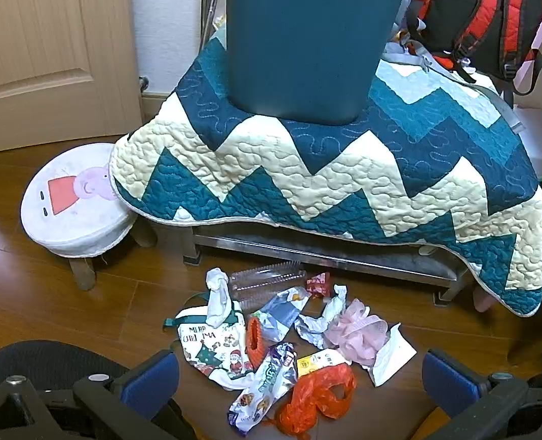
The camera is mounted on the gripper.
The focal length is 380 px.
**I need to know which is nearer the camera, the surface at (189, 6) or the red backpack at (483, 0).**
the red backpack at (483, 0)

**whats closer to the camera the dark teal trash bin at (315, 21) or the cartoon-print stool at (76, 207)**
the dark teal trash bin

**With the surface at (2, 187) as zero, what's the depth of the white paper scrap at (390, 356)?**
-0.230 m

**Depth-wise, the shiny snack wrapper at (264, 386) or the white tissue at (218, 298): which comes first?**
the shiny snack wrapper

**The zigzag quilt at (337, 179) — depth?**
0.530 m

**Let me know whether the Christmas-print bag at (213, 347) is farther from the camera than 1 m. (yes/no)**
no

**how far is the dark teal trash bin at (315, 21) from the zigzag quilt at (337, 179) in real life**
0.225 m

